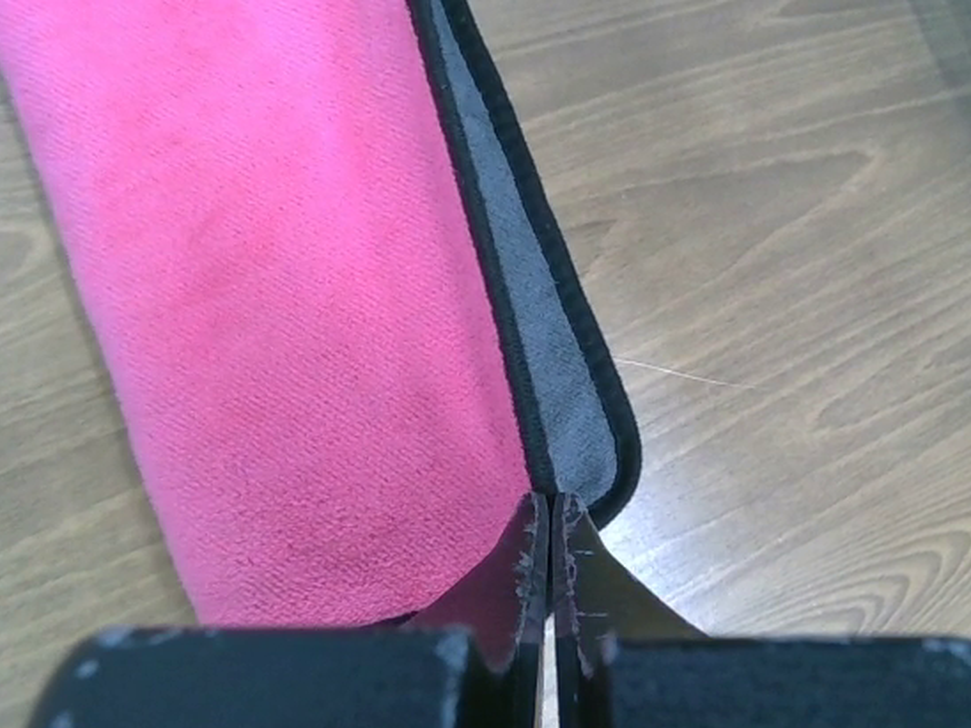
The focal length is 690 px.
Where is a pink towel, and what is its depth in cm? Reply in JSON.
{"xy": [240, 154], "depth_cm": 21.6}
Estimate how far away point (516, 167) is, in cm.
25.1
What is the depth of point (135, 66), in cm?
21.0
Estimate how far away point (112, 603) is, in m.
0.198
